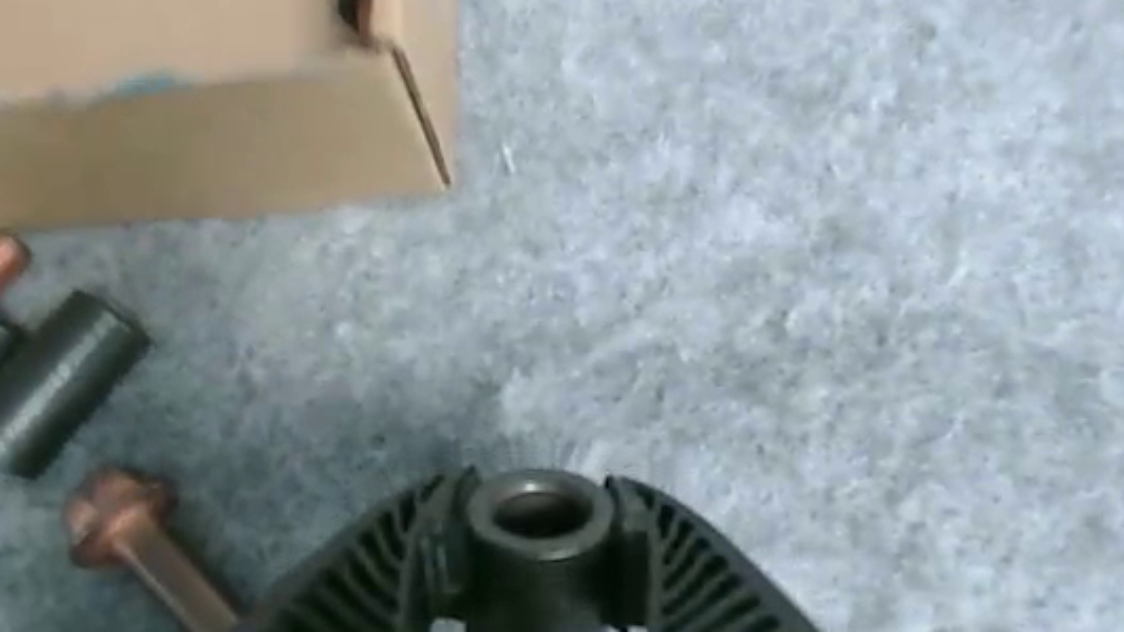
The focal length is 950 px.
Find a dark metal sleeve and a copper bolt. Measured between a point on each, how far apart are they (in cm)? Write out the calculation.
Dark metal sleeve: pixel (22, 419), depth ≈ 17.7 cm
Copper bolt: pixel (117, 510), depth ≈ 16.9 cm
Offset in the image plane ≈ 2.6 cm
Depth offset = 17.7 - 16.9 = 0.8 cm
Total distance = √(offset in the image plane² + depth offset²) = √(2.6² + 0.8²) = 2.7 cm
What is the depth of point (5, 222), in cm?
20.1
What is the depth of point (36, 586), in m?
0.178
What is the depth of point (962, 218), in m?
0.191
